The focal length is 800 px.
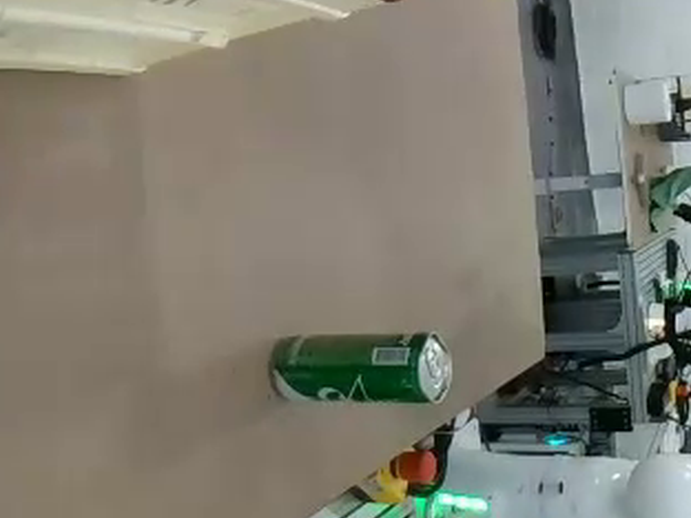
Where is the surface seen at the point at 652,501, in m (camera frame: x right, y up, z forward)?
(0.399, -0.314, 0.957)

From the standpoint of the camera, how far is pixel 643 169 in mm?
2808

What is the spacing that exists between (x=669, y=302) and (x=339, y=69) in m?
2.425

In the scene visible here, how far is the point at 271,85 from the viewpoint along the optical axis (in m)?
0.638

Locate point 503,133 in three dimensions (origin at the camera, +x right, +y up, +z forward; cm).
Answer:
(21.3, 17.7, 109.1)

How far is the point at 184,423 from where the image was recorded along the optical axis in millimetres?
537

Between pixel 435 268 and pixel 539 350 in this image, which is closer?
pixel 435 268

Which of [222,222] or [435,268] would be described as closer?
[222,222]

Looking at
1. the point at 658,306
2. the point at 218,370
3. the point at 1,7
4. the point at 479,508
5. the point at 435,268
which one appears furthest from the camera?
the point at 658,306

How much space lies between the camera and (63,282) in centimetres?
45.5

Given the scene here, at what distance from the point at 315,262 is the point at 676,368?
9.265ft

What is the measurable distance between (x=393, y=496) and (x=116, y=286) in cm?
59.0

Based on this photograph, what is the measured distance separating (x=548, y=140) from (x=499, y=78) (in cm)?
313.5

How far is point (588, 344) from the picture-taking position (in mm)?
2788

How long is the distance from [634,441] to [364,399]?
2.663 metres

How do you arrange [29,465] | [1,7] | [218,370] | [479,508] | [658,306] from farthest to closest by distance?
[658,306] → [479,508] → [218,370] → [29,465] → [1,7]

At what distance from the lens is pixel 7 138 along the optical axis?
423mm

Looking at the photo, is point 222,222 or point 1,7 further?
point 222,222

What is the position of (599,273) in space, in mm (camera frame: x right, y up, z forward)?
(929, -39, 2854)

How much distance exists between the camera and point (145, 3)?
0.370 meters

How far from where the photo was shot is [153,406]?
51.2 cm

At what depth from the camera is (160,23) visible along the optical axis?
1.341 ft

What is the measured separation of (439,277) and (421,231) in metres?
0.063
